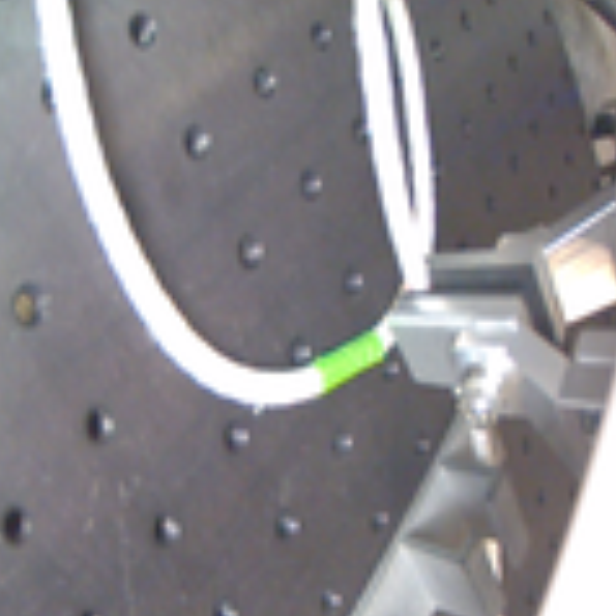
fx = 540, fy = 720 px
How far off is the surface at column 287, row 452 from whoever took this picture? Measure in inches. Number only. 5.5
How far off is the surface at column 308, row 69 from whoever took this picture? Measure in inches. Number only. 5.7
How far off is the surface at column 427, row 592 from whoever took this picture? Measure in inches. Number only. 6.6
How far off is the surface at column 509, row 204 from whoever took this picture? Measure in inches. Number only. 8.1
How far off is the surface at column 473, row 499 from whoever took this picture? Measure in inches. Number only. 6.3
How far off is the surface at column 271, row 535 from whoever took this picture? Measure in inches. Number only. 5.3
